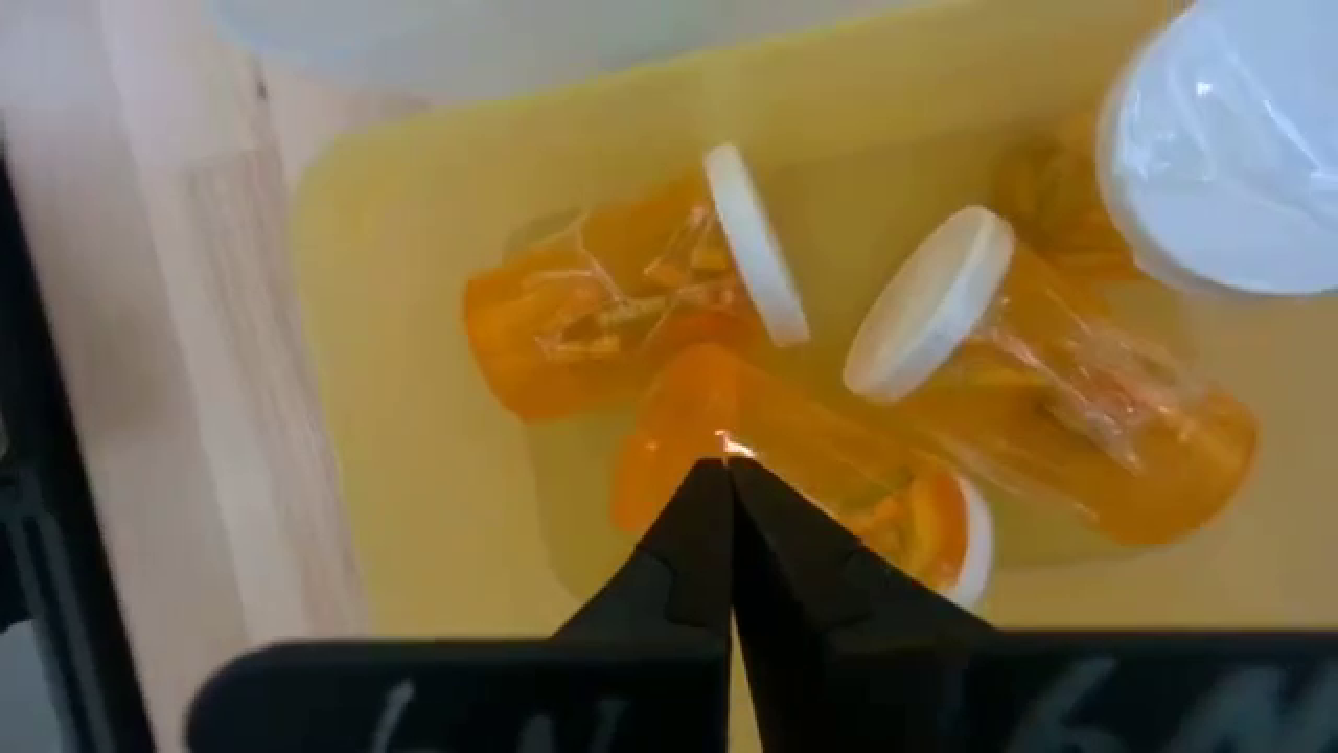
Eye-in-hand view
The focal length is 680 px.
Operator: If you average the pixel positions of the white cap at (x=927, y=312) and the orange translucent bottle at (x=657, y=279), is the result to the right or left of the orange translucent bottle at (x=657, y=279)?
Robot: Right.
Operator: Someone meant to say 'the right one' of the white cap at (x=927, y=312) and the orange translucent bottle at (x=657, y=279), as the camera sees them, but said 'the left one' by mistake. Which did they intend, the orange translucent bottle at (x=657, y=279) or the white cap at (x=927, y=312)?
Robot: The white cap.
